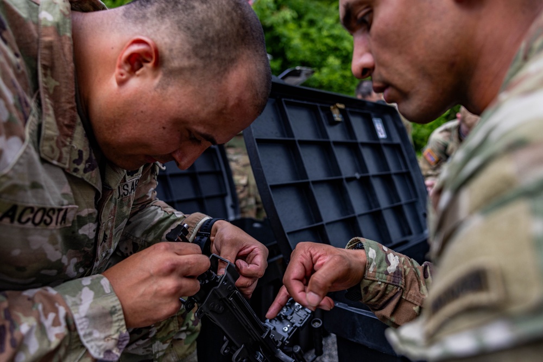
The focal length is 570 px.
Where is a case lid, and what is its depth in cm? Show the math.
Position in the image: (336, 172)
Edge pixels: (260, 116), (426, 235)
Size in the image = √((426 - 260)² + (235 - 116)²) = 204 px
Real size ≈ 62.3 cm
Depth = focal length × real size / size in the image = 570 × 62.3 / 204 = 174.1 cm
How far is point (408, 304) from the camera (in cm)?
121.0
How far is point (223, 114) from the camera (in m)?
1.159
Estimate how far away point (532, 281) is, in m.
0.738
